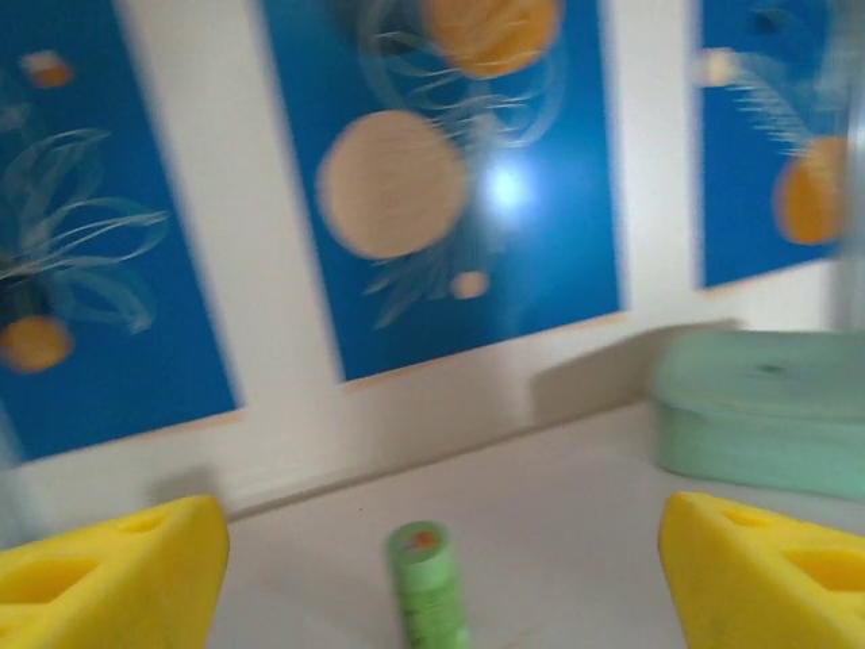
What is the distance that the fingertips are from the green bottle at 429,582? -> 32.9 cm in a straight line.
